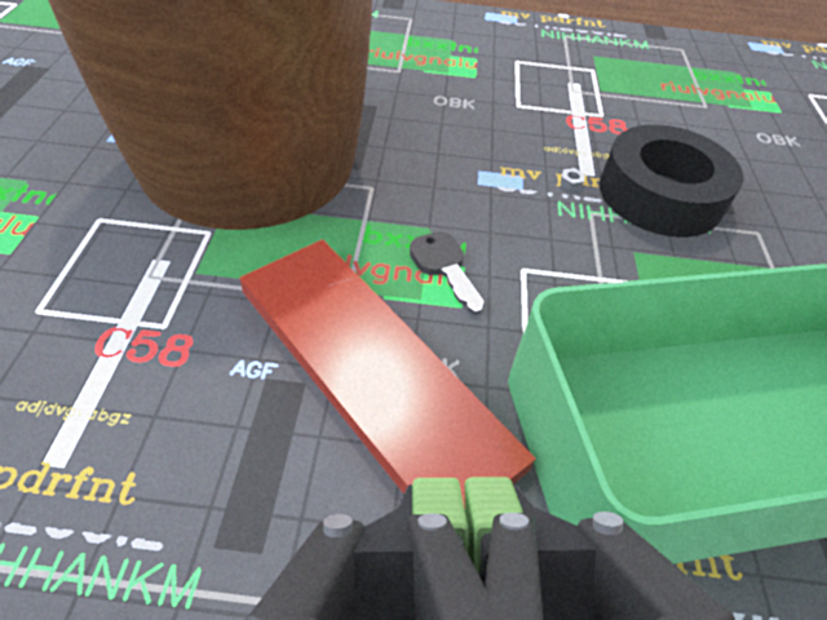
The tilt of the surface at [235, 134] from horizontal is 85 degrees.
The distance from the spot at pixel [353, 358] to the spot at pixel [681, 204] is 14.9 cm.
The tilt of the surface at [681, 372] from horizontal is 0 degrees.
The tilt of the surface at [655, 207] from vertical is 0 degrees.
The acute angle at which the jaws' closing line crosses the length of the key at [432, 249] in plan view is 65 degrees.
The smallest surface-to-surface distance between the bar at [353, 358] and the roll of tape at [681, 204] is 11.8 cm.
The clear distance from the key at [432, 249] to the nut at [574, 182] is 6.6 cm.
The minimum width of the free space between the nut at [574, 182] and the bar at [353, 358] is 11.2 cm.
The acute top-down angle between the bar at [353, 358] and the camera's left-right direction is 51 degrees.
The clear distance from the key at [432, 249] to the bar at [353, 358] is 2.5 cm.
